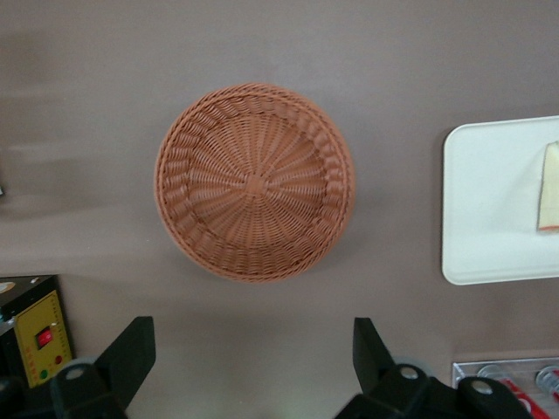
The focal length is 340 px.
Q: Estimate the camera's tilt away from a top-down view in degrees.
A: 12 deg.
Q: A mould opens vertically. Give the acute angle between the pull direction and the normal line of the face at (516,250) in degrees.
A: 1 deg.
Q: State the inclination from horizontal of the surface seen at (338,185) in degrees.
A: 62 deg.
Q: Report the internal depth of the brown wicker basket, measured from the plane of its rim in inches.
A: 1.8 inches.
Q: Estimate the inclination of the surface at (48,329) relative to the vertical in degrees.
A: 1 deg.
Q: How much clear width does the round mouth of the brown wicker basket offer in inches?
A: 10.8 inches.
